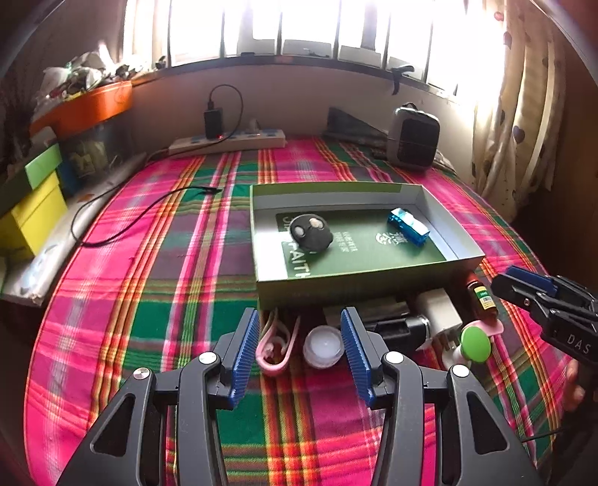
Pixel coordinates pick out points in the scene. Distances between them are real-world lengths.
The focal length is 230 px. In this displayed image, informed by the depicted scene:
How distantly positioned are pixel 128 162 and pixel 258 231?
0.474 metres

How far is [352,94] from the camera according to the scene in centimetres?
47.8

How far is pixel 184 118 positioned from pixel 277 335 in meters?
0.570

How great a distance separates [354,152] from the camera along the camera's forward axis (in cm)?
47.5

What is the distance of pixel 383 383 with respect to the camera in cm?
6.8

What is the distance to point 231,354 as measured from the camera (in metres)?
0.079

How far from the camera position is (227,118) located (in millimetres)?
482

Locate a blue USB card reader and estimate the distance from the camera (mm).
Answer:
(409, 226), 250 mm

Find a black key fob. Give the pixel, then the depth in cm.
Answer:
[311,233], 22.0 cm

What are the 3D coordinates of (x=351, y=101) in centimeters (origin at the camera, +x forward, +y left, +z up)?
(49.1, -13.7, 39.5)

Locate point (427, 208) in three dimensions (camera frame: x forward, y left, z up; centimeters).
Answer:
(28.8, -18.5, 6.5)

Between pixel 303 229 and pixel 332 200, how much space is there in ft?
0.296

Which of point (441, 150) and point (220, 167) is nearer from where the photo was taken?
point (220, 167)

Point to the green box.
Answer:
(464,258)

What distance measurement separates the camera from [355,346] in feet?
0.288

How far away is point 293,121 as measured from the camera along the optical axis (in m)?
0.517

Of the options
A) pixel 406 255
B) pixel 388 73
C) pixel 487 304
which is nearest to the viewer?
pixel 487 304

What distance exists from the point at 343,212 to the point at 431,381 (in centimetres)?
23.9

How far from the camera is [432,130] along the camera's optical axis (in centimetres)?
36.8

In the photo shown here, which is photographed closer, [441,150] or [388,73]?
[388,73]
